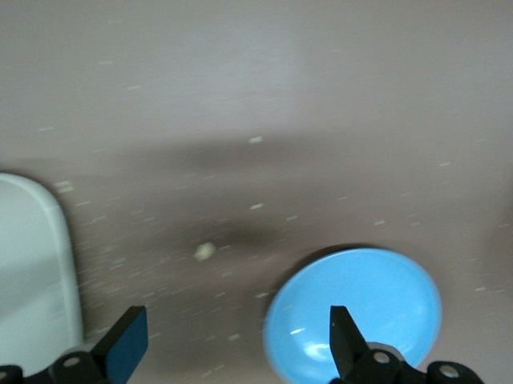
Which way should I jog the tool to line it up with the blue plate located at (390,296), left or right?
=> Right
How far forward is the blue plate, measured from the fingertips along where the gripper points?
=> 0.195 meters
